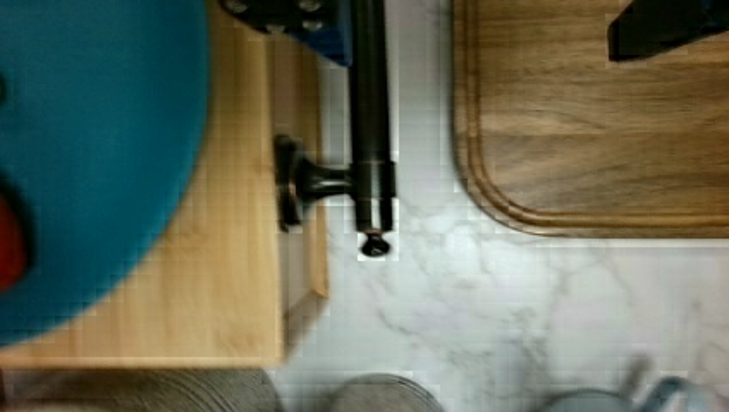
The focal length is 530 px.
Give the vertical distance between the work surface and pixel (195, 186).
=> 130mm
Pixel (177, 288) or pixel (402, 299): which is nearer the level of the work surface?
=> pixel (402, 299)
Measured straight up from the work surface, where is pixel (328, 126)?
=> 0mm
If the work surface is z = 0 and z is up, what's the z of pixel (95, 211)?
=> 138mm
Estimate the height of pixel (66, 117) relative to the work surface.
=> 136mm
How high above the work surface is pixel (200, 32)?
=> 152mm
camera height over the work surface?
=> 359mm
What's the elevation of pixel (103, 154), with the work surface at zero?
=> 136mm
